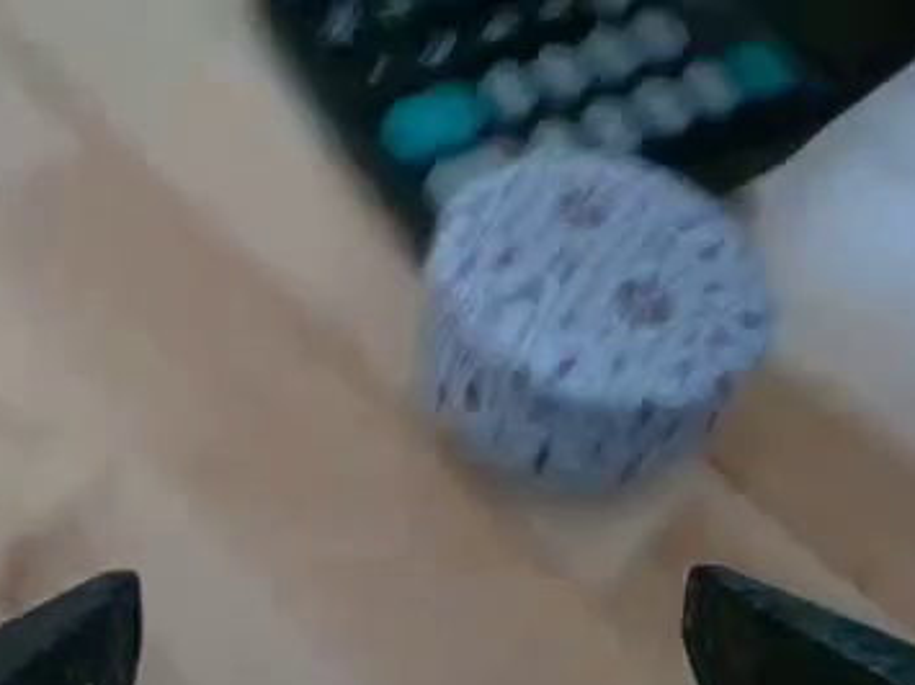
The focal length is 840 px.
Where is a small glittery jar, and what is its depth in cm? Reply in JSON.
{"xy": [596, 333], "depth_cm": 14.3}
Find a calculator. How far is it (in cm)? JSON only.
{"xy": [699, 86], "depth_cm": 18.4}
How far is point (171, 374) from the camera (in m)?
0.176
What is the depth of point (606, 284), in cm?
14.8
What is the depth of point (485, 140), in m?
0.184
